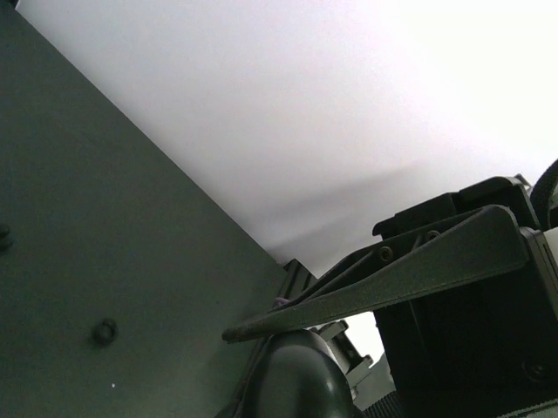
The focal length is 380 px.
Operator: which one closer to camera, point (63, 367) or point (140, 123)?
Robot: point (63, 367)
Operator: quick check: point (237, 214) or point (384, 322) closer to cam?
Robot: point (384, 322)
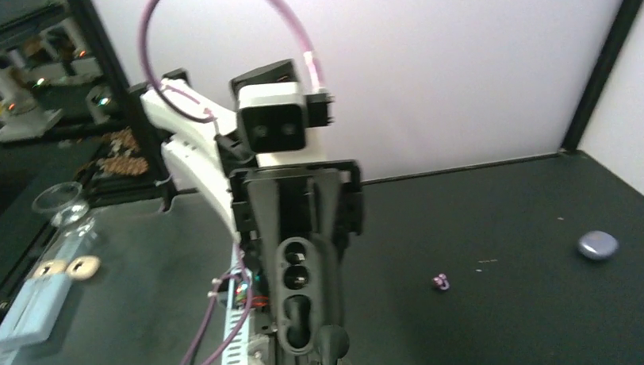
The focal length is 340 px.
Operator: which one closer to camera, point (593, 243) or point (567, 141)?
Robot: point (593, 243)
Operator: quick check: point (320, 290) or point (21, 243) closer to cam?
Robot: point (320, 290)
